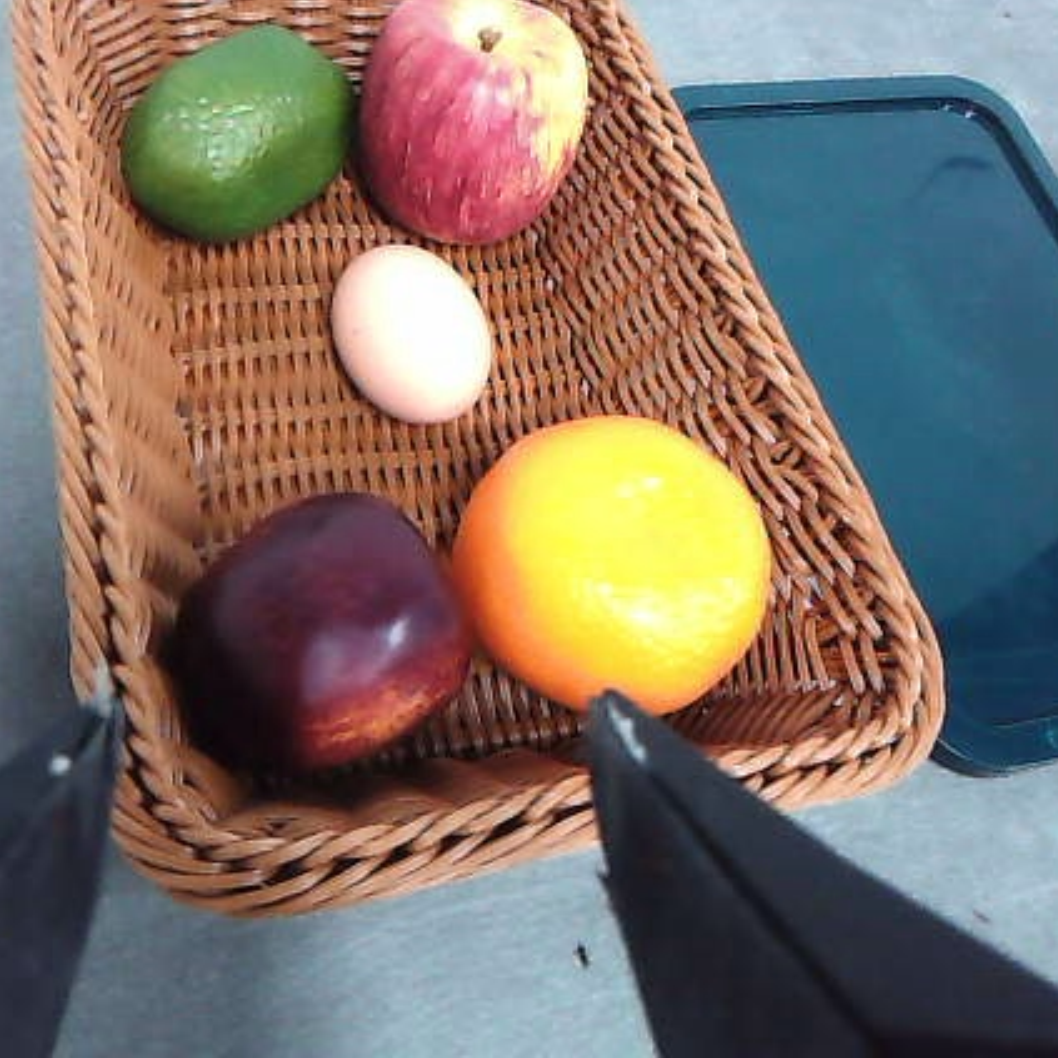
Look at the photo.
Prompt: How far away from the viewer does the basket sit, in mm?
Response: 265 mm.

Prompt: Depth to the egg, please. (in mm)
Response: 319 mm.

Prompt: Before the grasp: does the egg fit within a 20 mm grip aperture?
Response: No.

